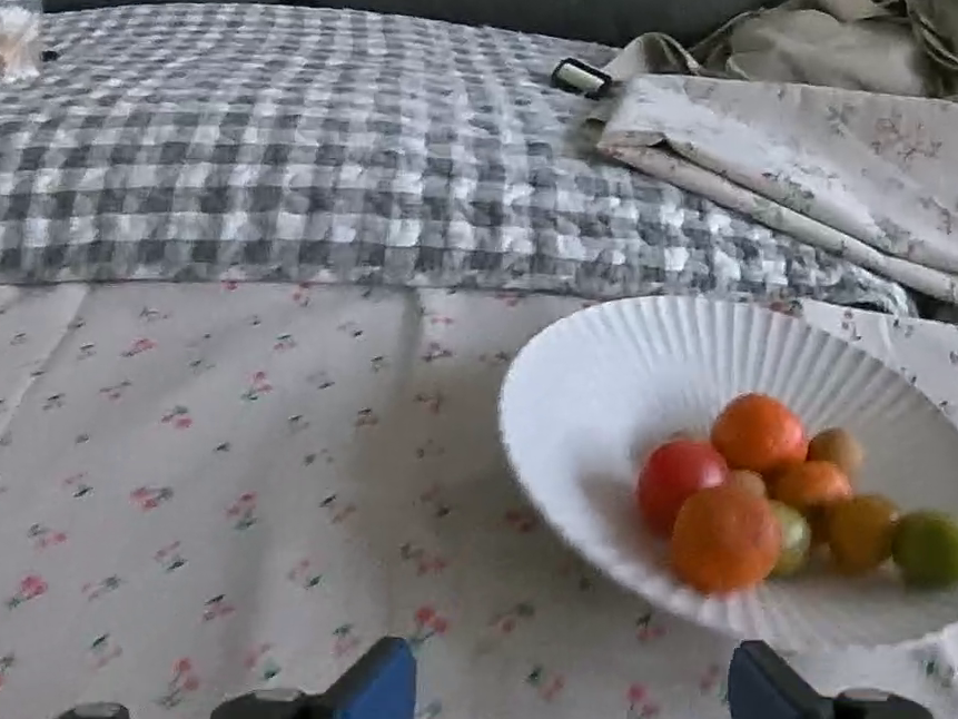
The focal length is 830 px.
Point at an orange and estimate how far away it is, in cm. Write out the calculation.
Position in the image: (723, 539)
Endpoints: (677, 519), (774, 563)
Size in pixels = √((774 − 677)² + (563 − 519)²) = 107 px
Physical size ≈ 3.6 cm
Distance = focal length × physical size / size in pixels = 830 × 3.6 / 107 = 27.9 cm
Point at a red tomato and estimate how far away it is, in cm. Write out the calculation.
Position in the image: (680, 469)
Endpoints: (641, 512), (710, 444)
Size in pixels = √((710 − 641)² + (512 − 444)²) = 97 px
Physical size ≈ 3.6 cm
Distance = focal length × physical size / size in pixels = 830 × 3.6 / 97 = 30.8 cm
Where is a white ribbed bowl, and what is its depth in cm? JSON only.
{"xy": [618, 378], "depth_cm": 36.8}
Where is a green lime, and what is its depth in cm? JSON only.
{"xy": [932, 544], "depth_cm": 28.4}
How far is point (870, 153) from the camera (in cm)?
59.0
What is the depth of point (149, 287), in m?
0.406
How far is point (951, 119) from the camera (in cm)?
57.9
